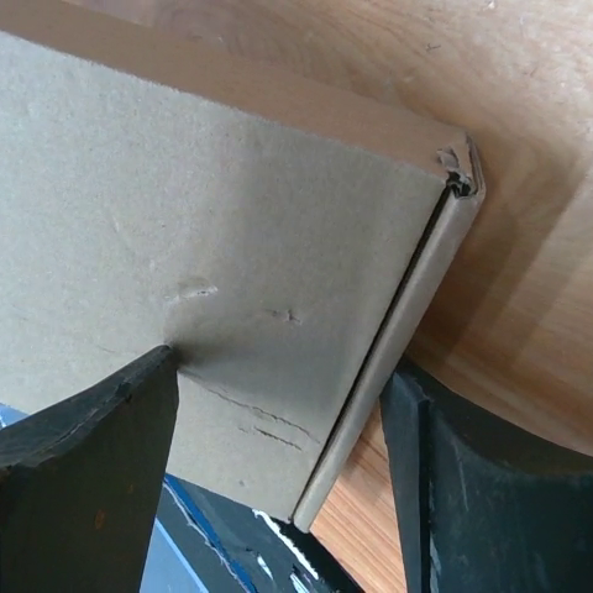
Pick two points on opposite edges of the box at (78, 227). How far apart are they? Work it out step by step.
True size ≈ 12.0 cm
Edge pixels: (7, 403), (159, 32)
Apparent size = √((159 - 7)² + (403 - 32)²) = 401 px
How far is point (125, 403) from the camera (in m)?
0.10
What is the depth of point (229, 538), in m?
0.29
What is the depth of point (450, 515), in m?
0.08
